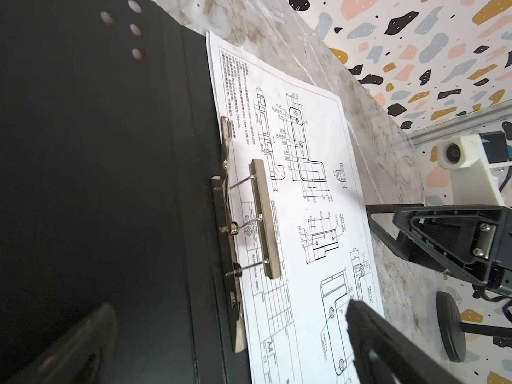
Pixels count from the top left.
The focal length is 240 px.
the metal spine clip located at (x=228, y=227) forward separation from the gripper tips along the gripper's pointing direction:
5.9 centimetres
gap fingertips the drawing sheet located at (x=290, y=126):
18.1 centimetres
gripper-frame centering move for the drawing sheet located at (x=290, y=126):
6.2 centimetres to the right; 2.9 centimetres up
